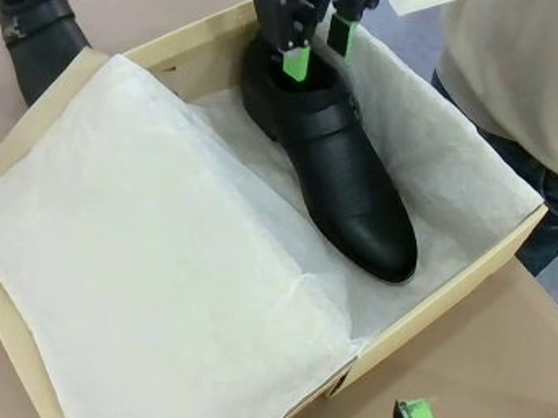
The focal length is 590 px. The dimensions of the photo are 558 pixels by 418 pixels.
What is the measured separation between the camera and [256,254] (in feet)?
1.206

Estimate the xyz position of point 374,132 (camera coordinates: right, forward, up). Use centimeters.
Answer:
(8.5, 51.9, 6.8)

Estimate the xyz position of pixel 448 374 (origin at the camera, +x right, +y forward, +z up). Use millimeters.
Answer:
(140, 459, -134)

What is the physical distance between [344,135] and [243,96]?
12.0 cm

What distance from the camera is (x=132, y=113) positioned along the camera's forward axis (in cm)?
41.8

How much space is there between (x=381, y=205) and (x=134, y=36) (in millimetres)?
381

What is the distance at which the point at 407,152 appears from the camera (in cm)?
50.1

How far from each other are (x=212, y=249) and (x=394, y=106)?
215 mm

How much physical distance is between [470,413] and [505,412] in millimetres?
30

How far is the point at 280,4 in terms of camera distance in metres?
0.400

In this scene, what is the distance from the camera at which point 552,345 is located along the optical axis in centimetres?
46.6

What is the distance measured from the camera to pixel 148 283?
395 millimetres

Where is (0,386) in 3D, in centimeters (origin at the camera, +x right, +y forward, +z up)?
(-24.6, 47.1, -15.7)

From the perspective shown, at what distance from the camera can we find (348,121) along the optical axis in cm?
49.8

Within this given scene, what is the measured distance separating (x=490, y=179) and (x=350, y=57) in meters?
0.162

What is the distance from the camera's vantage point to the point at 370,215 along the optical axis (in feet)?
1.576

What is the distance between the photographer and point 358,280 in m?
0.495

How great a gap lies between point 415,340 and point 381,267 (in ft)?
0.223
